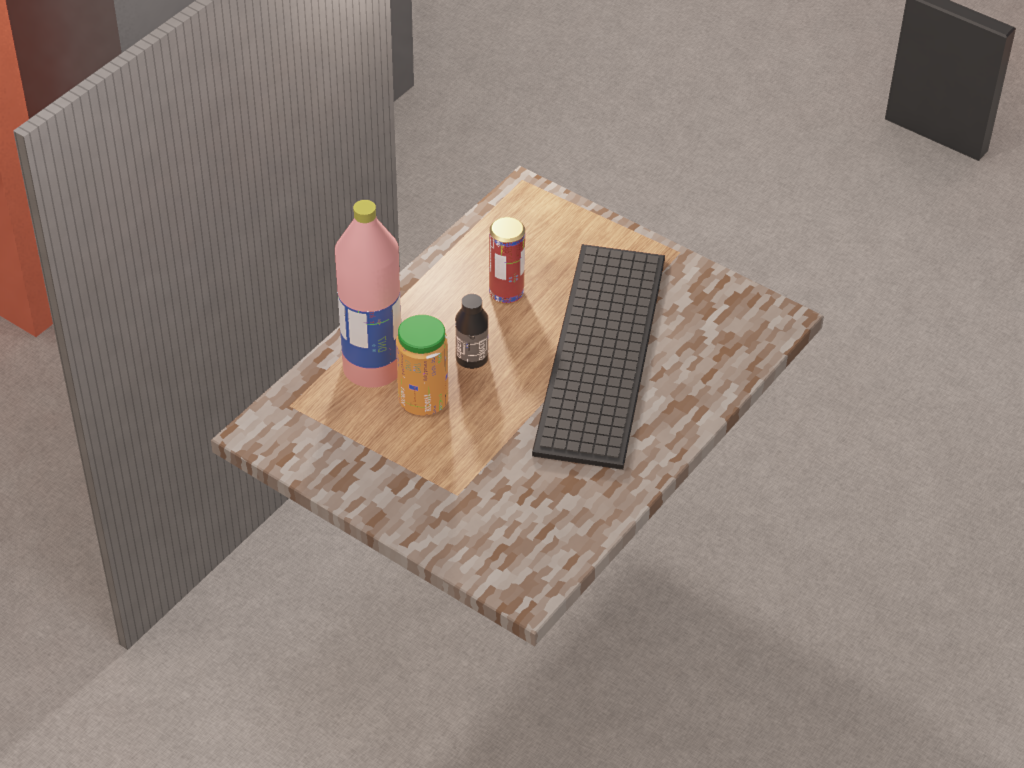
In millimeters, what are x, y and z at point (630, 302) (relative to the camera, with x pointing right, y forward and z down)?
(177, 3191, -122)

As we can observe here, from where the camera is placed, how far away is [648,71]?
4.73 meters

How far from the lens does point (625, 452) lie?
2.99 metres

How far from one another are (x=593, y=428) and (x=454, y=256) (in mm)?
422

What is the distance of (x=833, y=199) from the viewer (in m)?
4.45

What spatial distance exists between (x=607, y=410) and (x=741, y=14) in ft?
6.80

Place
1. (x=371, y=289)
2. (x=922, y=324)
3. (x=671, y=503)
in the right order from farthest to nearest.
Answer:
(x=922, y=324), (x=671, y=503), (x=371, y=289)

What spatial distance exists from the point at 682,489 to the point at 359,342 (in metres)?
1.05

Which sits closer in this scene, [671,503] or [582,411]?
[582,411]

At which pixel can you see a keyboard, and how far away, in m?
[600,358], 3.111 m

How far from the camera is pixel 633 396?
3064 mm

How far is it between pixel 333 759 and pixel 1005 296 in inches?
66.24

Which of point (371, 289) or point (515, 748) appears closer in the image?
point (371, 289)

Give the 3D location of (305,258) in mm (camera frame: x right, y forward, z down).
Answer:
(-343, 3540, -208)

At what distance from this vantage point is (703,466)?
12.916 feet

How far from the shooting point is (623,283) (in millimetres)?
3218

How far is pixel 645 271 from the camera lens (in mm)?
3240

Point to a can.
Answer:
(506, 260)

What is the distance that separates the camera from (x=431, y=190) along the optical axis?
445.0 centimetres
